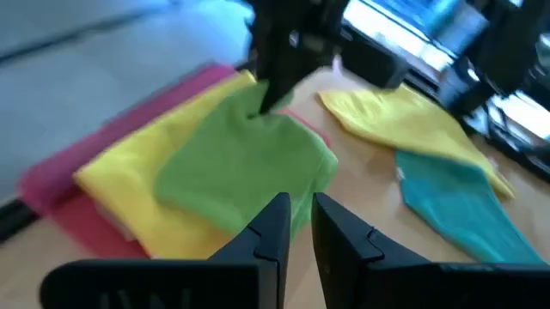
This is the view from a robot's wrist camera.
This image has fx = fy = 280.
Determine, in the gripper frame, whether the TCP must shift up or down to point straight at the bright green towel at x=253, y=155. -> down
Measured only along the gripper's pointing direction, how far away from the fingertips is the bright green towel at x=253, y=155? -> 16.6cm
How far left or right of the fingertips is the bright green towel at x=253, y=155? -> 3.5cm left
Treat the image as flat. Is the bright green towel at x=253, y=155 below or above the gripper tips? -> above
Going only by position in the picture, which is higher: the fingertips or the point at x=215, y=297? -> the fingertips
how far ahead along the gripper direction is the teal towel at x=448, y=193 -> 30.4cm
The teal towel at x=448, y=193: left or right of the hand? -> right
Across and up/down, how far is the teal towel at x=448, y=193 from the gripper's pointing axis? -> 26.4cm right; 15.2cm down
